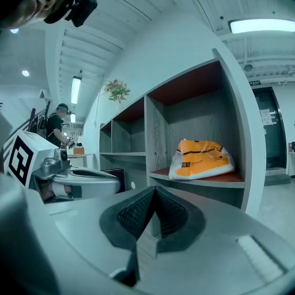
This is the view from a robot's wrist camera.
Depth reading at the pack near (202, 160)?
[A] 17.2 centimetres [B] 47.6 centimetres [C] 28.6 centimetres [D] 10.4 centimetres
Answer: A
Find the real distance, not the image one, between the pack near (202, 160) and the surface at (212, 135).
[A] 13.2 centimetres [B] 3.1 centimetres [C] 6.4 centimetres [D] 27.3 centimetres
Answer: A
Estimate the true distance between the surface at (234, 132) and the surface at (154, 105).
[A] 8.2 centimetres [B] 15.4 centimetres [C] 4.3 centimetres [D] 29.0 centimetres
Answer: D
How far is the surface at (127, 172) away from the surface at (92, 188)?
[A] 24.5 centimetres [B] 230.7 centimetres [C] 109.2 centimetres [D] 51.7 centimetres
Answer: D
In terms of distance to the camera, which is greater: the surface at (147, 143) or the surface at (97, 157)?
[A] the surface at (147, 143) [B] the surface at (97, 157)
Answer: B
depth of the surface at (92, 188)
[A] 7.3 centimetres [B] 17.6 centimetres [C] 11.3 centimetres
Answer: C
What distance separates the surface at (212, 135) from the camera?
[A] 24.1 centimetres [B] 9.8 centimetres [C] 37.6 centimetres [D] 15.4 centimetres
Answer: A
Need depth of the surface at (127, 172) from the camera.
[A] 40.5 centimetres [B] 61.3 centimetres
Answer: B
